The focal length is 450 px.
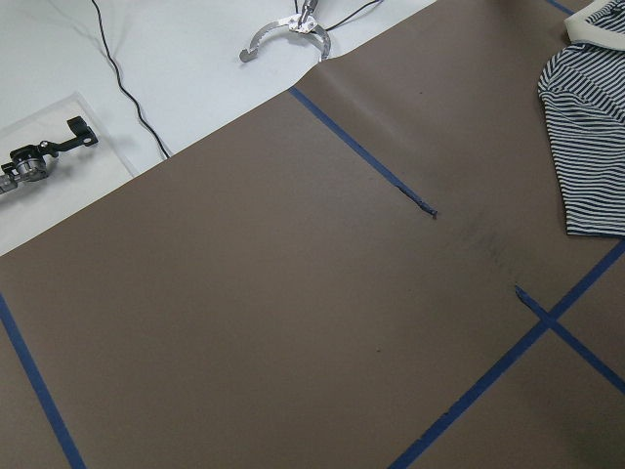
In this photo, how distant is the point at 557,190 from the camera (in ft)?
1.644

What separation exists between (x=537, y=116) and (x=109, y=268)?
521mm

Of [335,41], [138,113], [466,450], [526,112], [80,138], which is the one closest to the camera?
[466,450]

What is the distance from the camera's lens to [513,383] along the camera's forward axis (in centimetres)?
40.3

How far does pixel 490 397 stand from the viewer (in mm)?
398

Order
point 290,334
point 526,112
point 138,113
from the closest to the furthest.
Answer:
point 290,334, point 526,112, point 138,113

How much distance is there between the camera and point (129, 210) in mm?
499

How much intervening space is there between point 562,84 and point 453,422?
1.451ft

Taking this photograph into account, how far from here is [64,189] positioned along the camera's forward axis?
0.643 m

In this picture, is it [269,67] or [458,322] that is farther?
[269,67]

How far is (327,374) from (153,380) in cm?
15.7

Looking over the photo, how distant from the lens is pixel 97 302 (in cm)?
44.9

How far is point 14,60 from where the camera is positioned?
0.776m

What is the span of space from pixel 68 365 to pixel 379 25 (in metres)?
0.714

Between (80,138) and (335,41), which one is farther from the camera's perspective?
(335,41)

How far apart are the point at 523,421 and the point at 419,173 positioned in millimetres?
269

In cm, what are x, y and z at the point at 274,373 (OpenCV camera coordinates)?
(-3.5, 12.4, 41.2)

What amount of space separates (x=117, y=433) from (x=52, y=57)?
26.60 inches

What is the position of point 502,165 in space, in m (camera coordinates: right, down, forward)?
(0.216, -0.082, 0.518)

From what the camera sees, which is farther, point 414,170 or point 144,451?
point 414,170

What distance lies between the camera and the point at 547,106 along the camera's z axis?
55.5 centimetres

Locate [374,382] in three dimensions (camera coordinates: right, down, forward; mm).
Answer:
(55, 130, 406)

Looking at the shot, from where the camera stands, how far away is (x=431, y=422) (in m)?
0.389
